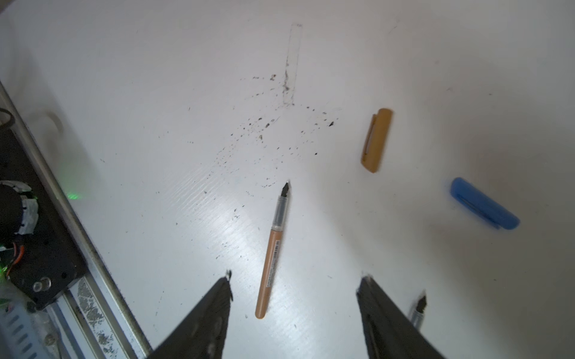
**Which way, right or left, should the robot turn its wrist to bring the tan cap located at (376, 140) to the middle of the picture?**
Right.

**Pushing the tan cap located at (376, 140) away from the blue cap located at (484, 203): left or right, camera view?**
Left.

